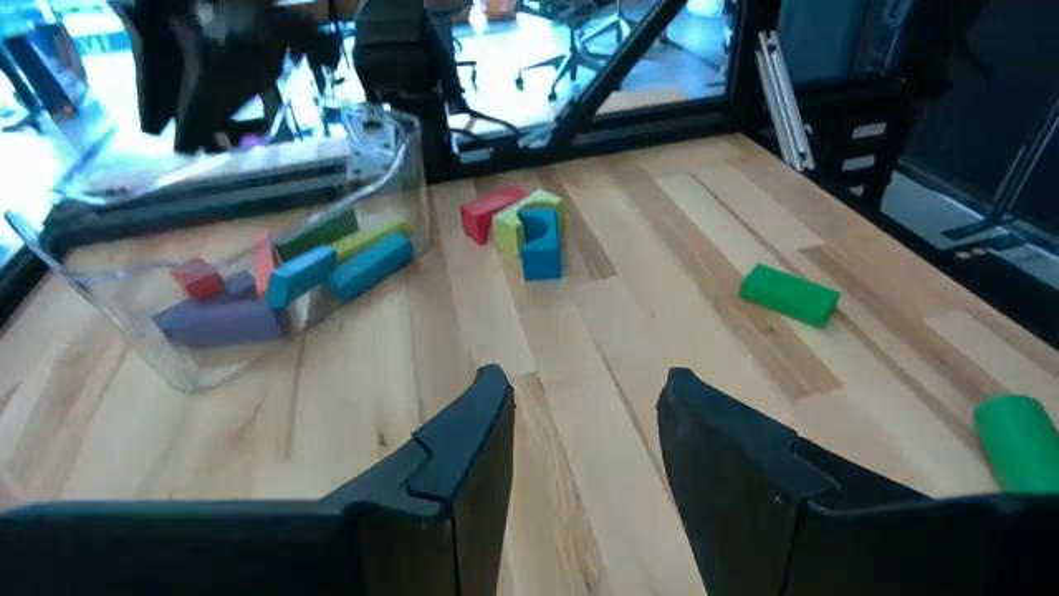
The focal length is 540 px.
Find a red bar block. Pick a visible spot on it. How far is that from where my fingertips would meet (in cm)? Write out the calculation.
Where the fingertips would meet: at (584, 397), depth ≈ 11.0 cm
Red bar block: at (502, 197), depth ≈ 47.9 cm
Ahead = object depth − fingertip depth = 47.9 − 11.0 = 36.9 cm
Right of the fingertips ≈ -3.9 cm
Down from the fingertips ≈ -11.3 cm
Distance = √(ahead² + right² + down²) = √(36.9² + (-3.9)² + (-11.3)²) = 38.8 cm
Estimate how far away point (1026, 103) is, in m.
1.730
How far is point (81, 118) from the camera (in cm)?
323.3
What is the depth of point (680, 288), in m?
0.408
